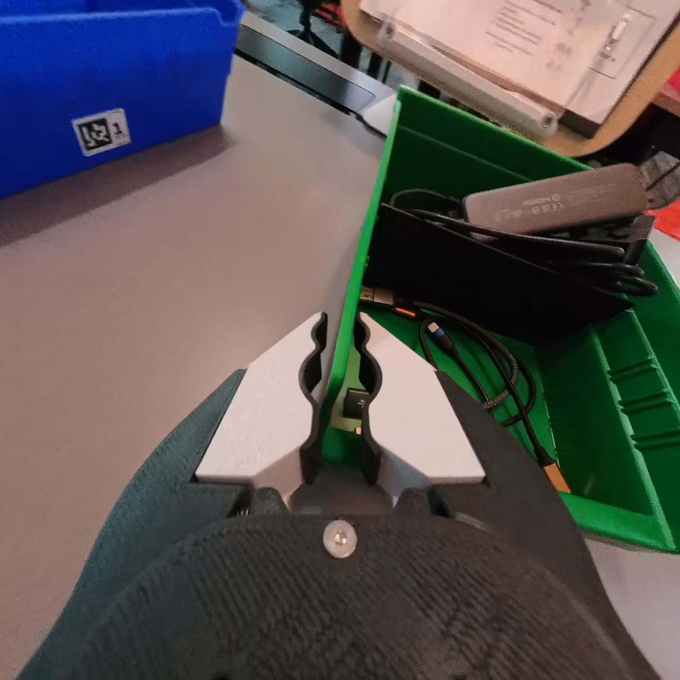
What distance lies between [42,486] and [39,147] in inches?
8.97

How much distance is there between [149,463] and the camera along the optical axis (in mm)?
65

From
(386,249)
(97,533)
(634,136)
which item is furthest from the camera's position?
(634,136)

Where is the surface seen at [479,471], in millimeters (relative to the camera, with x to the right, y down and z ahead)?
(31, 30, 64)

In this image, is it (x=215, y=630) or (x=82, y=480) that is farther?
(x=82, y=480)

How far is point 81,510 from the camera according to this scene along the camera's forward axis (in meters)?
0.137

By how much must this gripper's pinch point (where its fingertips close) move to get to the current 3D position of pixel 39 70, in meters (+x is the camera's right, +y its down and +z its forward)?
(-0.187, -0.153, 0.025)

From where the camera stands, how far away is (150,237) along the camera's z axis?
22.3 cm

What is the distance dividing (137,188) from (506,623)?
0.330 meters

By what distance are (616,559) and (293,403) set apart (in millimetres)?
264

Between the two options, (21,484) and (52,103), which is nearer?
(21,484)

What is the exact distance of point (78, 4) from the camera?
30.8 centimetres

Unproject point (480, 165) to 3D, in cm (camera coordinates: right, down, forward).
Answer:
(12.8, -15.9, 25.9)

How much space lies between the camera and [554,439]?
22.4 centimetres

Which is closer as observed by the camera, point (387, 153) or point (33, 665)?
point (33, 665)

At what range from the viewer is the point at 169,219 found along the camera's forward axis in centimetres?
23.7

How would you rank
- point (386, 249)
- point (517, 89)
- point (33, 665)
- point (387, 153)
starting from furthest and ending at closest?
point (517, 89) > point (386, 249) > point (387, 153) > point (33, 665)

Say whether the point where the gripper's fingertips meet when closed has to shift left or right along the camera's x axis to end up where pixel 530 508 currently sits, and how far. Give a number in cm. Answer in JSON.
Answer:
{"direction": "right", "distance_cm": 3.9}

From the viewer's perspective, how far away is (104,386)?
165 mm

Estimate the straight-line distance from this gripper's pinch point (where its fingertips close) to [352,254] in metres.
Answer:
0.140

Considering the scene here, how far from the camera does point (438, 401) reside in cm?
8.2

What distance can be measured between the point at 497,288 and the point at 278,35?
0.604m

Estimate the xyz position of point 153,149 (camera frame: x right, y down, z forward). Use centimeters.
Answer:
(-17.7, -18.1, 27.2)

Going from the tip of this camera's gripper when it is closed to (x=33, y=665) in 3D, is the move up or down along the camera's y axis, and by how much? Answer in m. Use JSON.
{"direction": "down", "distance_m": 0.060}

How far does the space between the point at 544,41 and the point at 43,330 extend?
1.615ft

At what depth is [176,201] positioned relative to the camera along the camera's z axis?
249 millimetres
